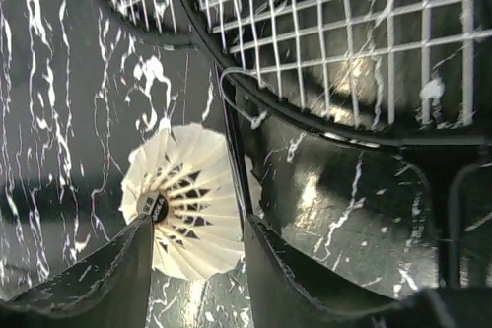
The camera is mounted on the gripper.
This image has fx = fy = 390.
- How far must the arm move sideways so the gripper is aligned with the white shuttlecock at pixel (177, 182)?
- left 10 mm
- Forward gap along the gripper's pointing direction between gripper tips and the white shuttlecock at pixel (177, 182)?
- about 22 mm
